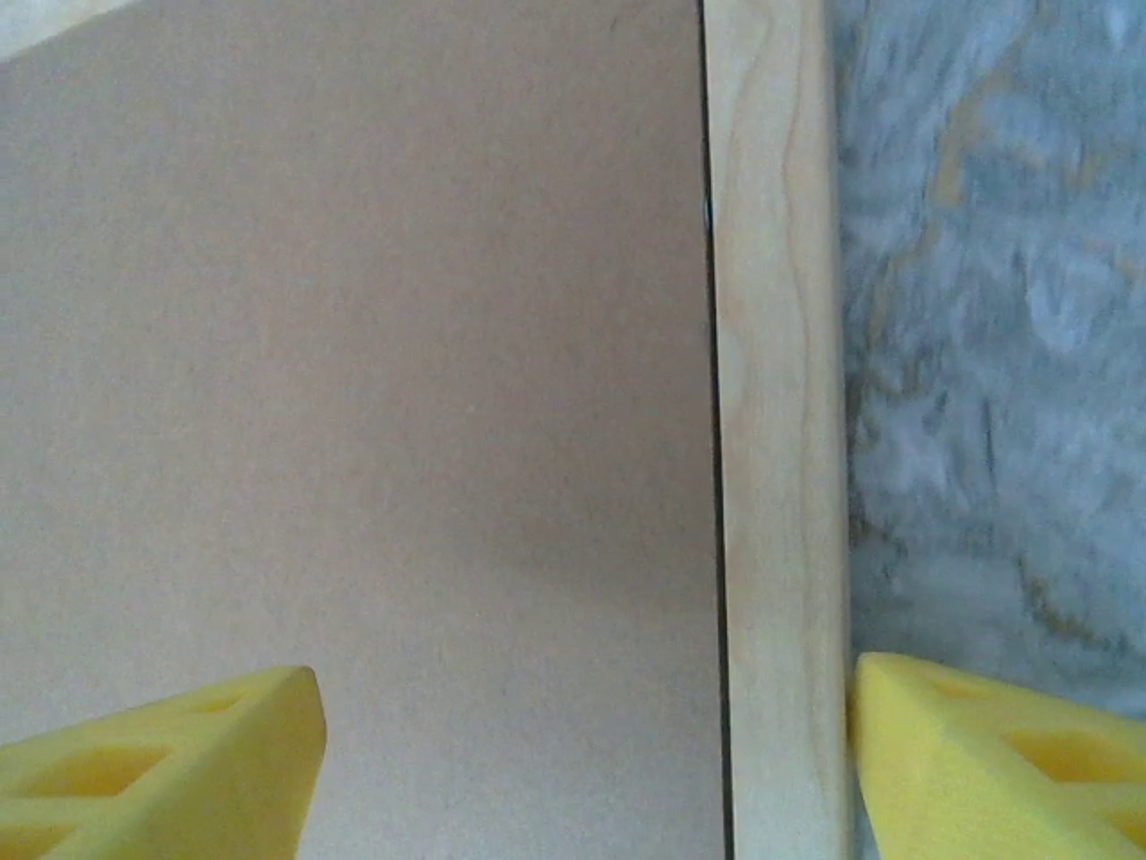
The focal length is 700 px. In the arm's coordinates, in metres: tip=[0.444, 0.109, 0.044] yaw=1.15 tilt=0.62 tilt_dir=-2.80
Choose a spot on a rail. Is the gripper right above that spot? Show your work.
Rail: pixel (779, 448)
Spot straight below the gripper: (651, 640)
Offset right in the picture ≈ 0.023 m
Offset up in the picture ≈ 0.032 m
Picture right, in the arm's axes = (cos(yaw), sin(yaw)) = (cos(1.15), sin(1.15)) = (0.408, 0.913)
Picture up, in the arm's axes = (-sin(yaw), cos(yaw)) = (-0.913, 0.408)
Move = offset right × picture right + offset up × picture up = 0.023 × (0.408, 0.913) + 0.032 × (-0.913, 0.408) = (-0.020, 0.034) m
Target = tip + move = (0.444, 0.109) + (-0.020, 0.034) = (0.424, 0.143) m
Distance to move = √((-0.020)² + 0.034²) = 0.039 m
Lined up (within 0.02 m)? 0.039 ≥ 0.02, so no
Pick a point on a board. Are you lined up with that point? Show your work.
Board: pixel (359, 359)
Spot straight below the gripper: (651, 640)
Offset right in the picture ≈ -0.065 m
Offset up in the picture ≈ 0.051 m
Picture right, in the arm's axes = (cos(yaw), sin(yaw)) = (cos(1.15), sin(1.15)) = (0.408, 0.913)
Picture up, in the arm's axes = (-sin(yaw), cos(yaw)) = (-0.913, 0.408)
Move = offset right × picture right + offset up × picture up = -0.065 × (0.408, 0.913) + 0.051 × (-0.913, 0.408) = (-0.073, -0.039) m
Target = tip + move = (0.444, 0.109) + (-0.073, -0.039) = (0.371, 0.070) m
Distance to move = √((-0.073)² + (-0.039)²) = 0.083 m
Lined up (within 0.02 m)? 0.083 ≥ 0.02, so no
